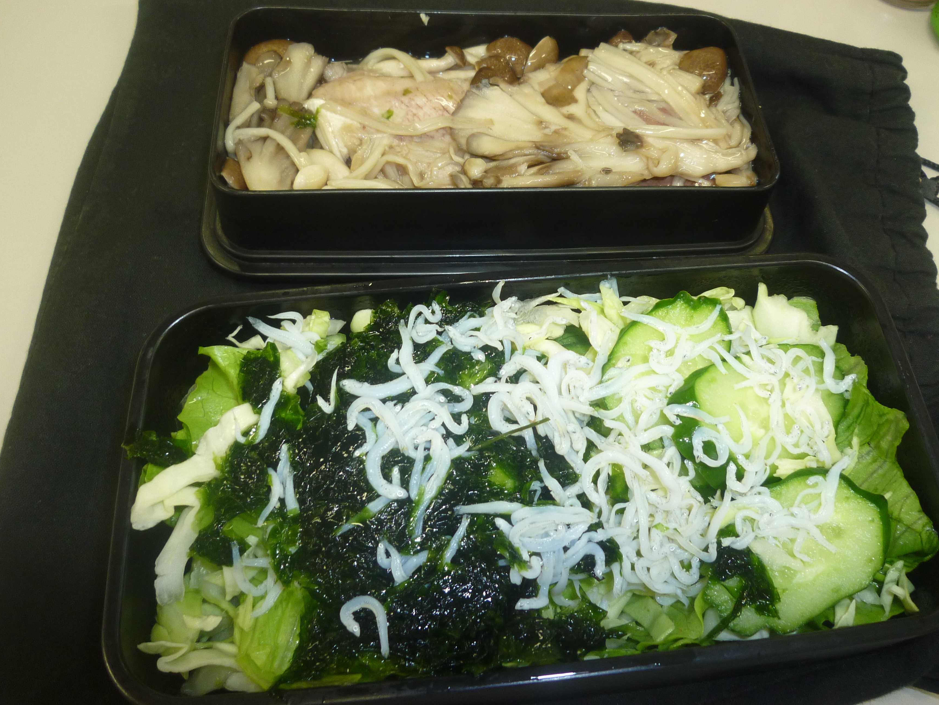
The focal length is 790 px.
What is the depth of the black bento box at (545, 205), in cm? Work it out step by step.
Edge pixels: (210, 144), (772, 144)
Real size ≈ 18.2 cm
Size in pixels = 772 - 210 = 562 px
Depth = focal length · real size / size in pixels = 790 · 18.2 / 562 = 25.6 cm
